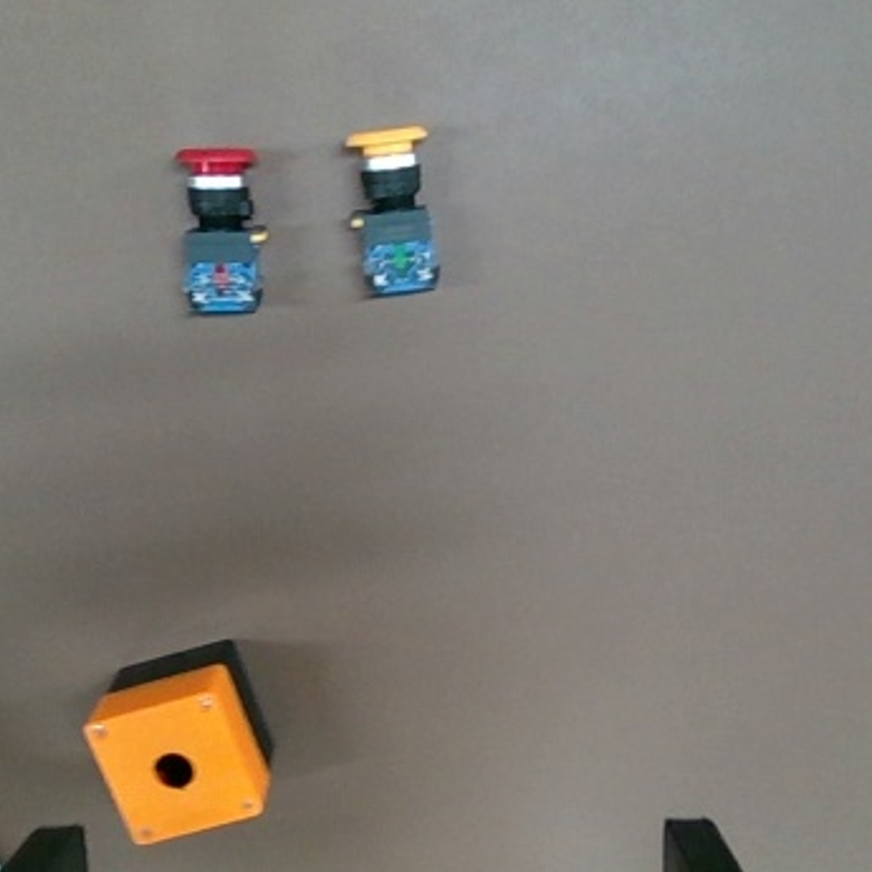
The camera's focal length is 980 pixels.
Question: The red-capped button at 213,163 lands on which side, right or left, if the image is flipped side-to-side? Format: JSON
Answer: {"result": "right"}

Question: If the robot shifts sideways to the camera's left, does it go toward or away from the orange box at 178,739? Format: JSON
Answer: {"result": "toward"}

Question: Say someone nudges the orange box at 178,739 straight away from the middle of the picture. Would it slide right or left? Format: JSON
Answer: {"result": "left"}

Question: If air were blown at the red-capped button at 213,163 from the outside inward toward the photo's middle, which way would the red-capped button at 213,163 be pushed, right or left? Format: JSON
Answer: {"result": "right"}

